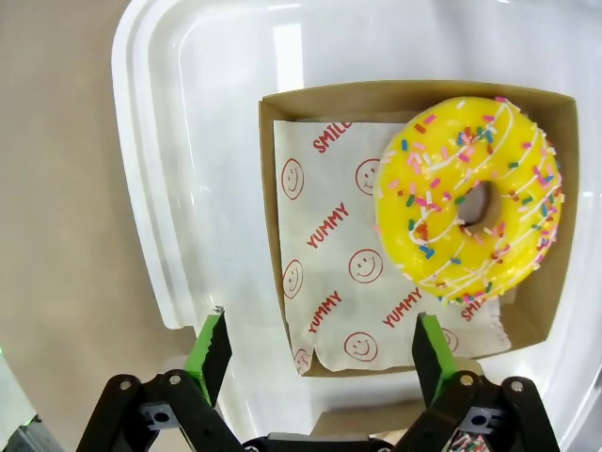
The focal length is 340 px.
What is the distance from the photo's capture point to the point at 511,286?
0.453ft

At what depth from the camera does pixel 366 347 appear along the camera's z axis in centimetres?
16.6

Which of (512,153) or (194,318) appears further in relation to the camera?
(194,318)

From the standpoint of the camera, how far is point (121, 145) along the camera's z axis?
138mm

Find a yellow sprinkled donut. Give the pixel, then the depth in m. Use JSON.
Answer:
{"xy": [467, 212], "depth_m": 0.145}

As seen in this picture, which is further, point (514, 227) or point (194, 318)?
point (194, 318)

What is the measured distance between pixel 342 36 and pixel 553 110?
0.337ft

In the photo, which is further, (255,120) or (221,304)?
(221,304)

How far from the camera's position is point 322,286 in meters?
0.170

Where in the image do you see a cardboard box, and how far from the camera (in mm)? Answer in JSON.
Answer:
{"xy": [277, 123], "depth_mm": 136}

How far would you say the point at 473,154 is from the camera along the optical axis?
0.119 metres

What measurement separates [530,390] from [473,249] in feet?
0.227

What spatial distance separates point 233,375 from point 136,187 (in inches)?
4.92

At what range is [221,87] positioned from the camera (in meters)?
0.144

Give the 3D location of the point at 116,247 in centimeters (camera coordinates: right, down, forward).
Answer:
(-11.2, 0.8, 18.5)

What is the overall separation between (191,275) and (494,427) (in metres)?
0.147

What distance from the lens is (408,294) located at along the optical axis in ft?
0.556

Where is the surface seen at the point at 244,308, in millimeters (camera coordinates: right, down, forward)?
(-31, 41, 181)

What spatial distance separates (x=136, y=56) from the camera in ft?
0.418
